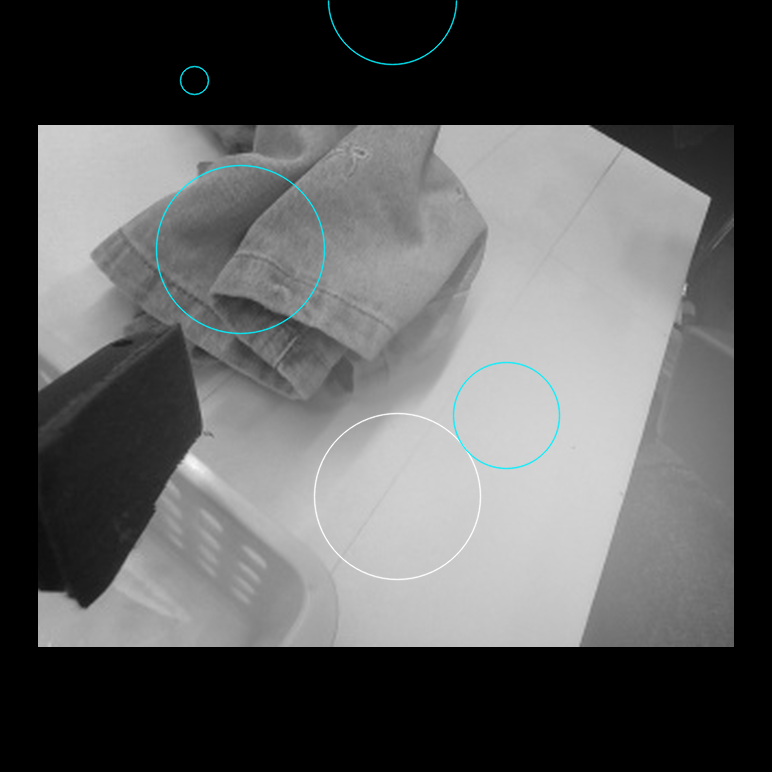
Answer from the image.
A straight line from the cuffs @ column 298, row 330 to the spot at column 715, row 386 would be 15 cm long.
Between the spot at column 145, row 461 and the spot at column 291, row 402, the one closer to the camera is the spot at column 145, row 461.
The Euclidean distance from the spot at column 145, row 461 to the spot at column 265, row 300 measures 11 cm.
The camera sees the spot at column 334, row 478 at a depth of 22 cm.
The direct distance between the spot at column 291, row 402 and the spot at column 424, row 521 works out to 8 cm.
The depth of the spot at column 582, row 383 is 29 cm.
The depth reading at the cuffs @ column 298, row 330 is 19 cm.
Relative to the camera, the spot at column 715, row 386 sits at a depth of 8 cm.
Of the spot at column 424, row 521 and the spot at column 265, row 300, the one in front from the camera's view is the spot at column 265, row 300.
